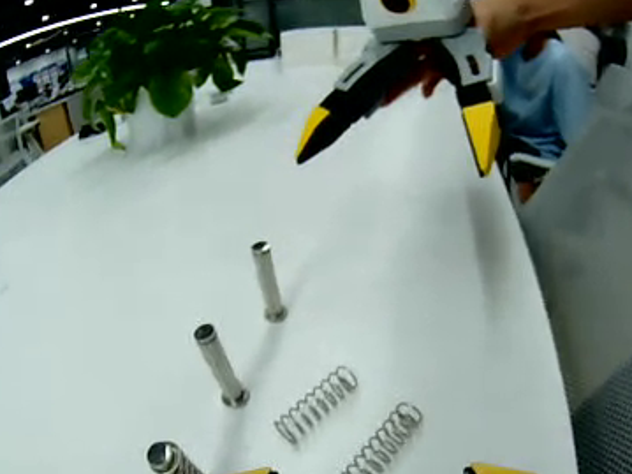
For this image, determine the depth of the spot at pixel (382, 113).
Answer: 68.0 centimetres
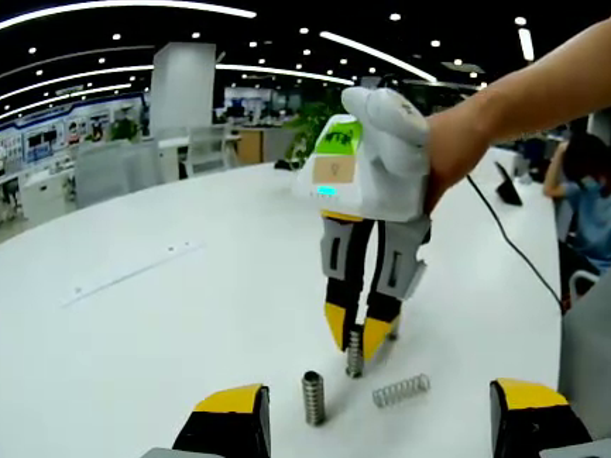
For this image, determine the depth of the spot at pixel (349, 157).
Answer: 15.4 centimetres
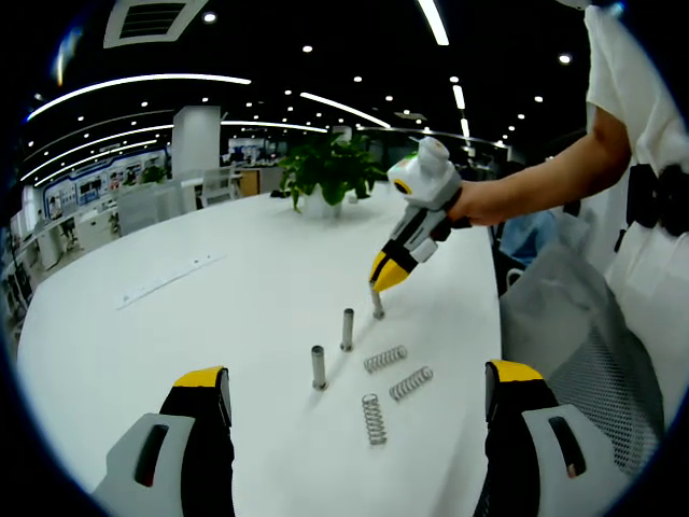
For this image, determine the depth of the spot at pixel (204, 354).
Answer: 22.6 centimetres
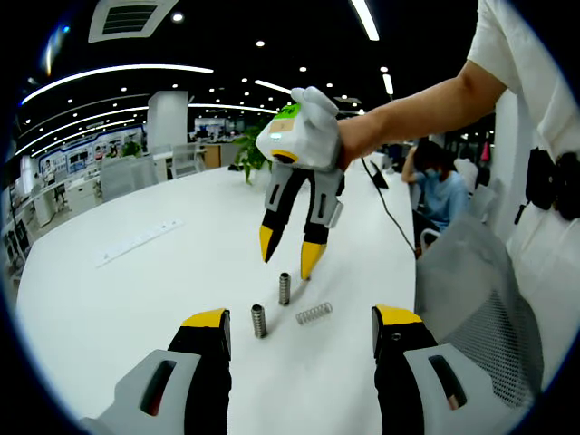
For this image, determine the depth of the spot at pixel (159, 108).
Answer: 363.4 centimetres
